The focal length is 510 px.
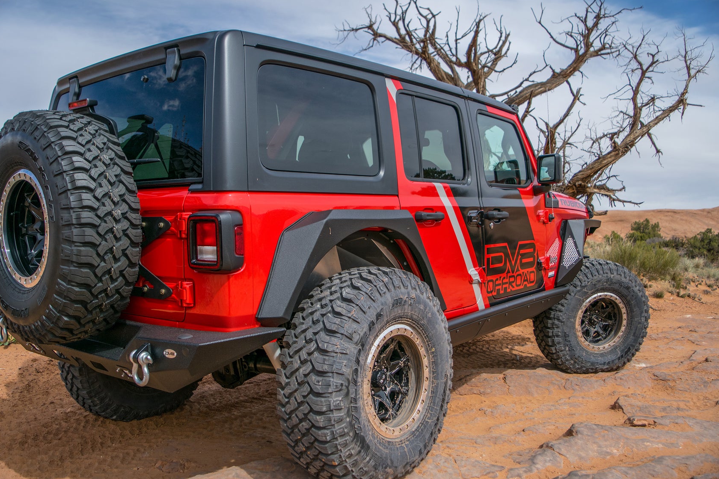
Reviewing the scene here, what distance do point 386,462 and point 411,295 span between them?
0.83 meters

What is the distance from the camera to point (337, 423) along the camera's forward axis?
89.1 inches

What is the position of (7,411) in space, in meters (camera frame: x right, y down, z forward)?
(-2.77, 1.36, 3.94)

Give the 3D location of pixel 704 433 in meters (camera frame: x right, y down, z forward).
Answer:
(2.06, 1.16, 3.05)

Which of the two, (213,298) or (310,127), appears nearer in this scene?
(213,298)

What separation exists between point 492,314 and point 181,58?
2.59 meters

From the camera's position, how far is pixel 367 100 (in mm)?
2974

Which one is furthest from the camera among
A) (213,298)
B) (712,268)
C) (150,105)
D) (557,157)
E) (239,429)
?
(712,268)

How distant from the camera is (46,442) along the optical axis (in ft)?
11.0

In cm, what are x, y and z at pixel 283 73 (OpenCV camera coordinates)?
(-38, -83, 254)

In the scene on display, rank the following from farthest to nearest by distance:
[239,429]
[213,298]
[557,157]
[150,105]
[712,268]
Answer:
1. [712,268]
2. [557,157]
3. [239,429]
4. [150,105]
5. [213,298]

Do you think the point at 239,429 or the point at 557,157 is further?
the point at 557,157

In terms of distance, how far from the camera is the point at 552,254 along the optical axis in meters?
4.37

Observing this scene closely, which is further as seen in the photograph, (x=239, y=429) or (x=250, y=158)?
(x=239, y=429)

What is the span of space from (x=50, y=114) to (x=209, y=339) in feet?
4.21

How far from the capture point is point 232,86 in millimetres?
2277

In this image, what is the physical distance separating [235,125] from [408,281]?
1.20 meters

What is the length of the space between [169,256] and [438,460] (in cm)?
183

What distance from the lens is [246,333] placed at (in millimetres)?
2218

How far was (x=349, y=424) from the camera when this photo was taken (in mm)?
2304

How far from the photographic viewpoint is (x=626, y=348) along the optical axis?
4726 millimetres

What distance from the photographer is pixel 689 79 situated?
12493mm

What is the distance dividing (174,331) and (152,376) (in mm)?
214
